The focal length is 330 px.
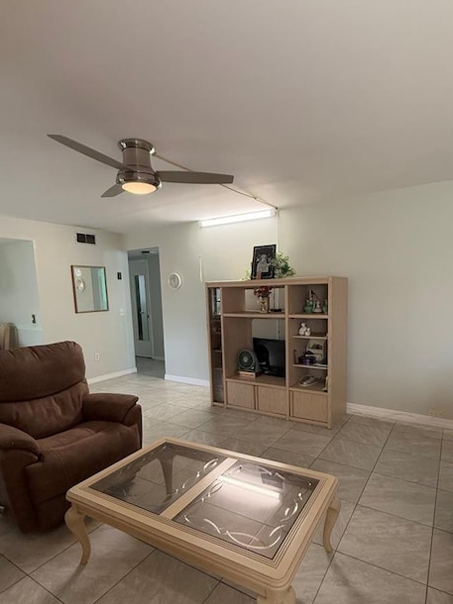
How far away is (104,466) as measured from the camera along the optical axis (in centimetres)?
223

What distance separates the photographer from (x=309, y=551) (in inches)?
65.5

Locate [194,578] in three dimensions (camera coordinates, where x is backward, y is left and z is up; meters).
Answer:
(-1.56, 0.16, -1.42)

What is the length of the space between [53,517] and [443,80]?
3.20m

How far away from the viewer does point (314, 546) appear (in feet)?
5.56

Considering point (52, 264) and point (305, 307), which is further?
point (52, 264)

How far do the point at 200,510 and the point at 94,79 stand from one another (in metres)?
2.10

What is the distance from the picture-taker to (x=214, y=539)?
126 centimetres

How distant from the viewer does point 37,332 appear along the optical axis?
197 inches

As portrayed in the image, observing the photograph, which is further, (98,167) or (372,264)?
(372,264)

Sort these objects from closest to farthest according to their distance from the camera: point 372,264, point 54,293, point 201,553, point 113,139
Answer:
point 201,553 < point 113,139 < point 372,264 < point 54,293

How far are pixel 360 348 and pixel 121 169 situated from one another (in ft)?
9.37

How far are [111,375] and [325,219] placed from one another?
167 inches

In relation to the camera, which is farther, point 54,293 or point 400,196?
point 54,293

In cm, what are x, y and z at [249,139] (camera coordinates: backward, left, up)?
(-232, -17, 105)

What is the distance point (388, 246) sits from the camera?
3367mm

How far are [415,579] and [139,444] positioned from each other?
1.97 meters

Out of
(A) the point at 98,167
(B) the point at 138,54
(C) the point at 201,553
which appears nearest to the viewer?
(C) the point at 201,553

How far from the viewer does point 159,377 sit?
5.70 metres

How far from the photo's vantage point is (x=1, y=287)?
219 inches

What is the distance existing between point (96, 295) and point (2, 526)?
394cm

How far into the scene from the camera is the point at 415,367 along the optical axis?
319 centimetres

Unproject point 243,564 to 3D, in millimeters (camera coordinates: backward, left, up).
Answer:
(-1111, -62, -972)
